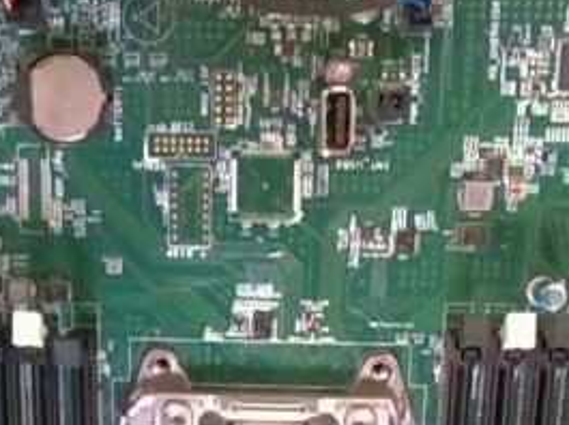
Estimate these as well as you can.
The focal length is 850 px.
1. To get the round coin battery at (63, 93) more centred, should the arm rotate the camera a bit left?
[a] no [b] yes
b
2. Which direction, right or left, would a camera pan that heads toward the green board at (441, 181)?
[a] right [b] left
a
